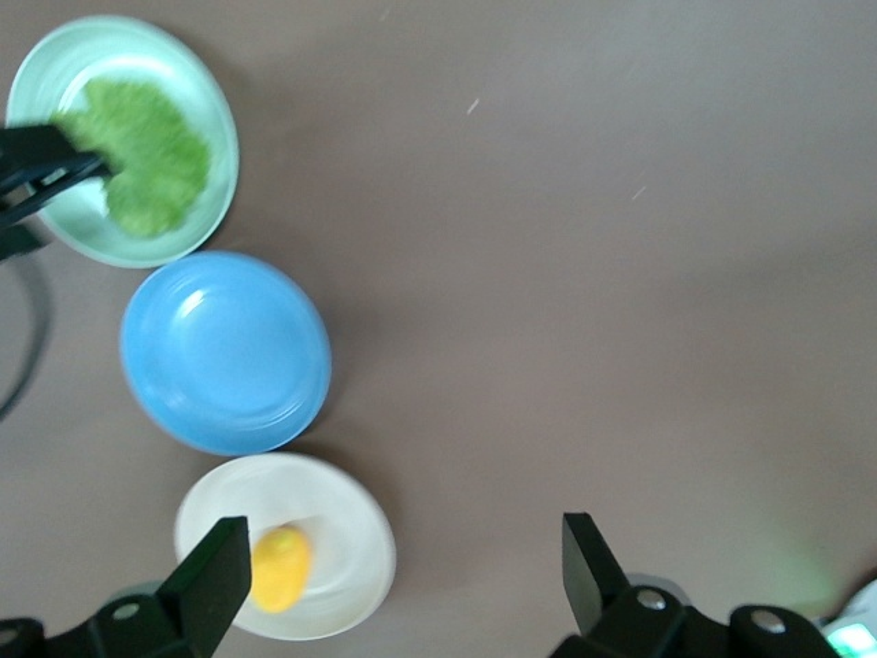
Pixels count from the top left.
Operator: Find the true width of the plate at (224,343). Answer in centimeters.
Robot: 19.1 cm.
